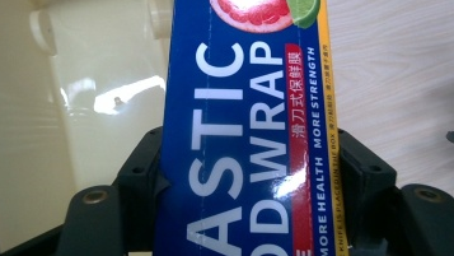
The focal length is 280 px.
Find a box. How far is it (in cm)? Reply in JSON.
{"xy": [252, 219], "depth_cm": 7.8}
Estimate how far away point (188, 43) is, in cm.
9.3
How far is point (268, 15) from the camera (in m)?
0.096
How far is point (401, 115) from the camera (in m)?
0.425
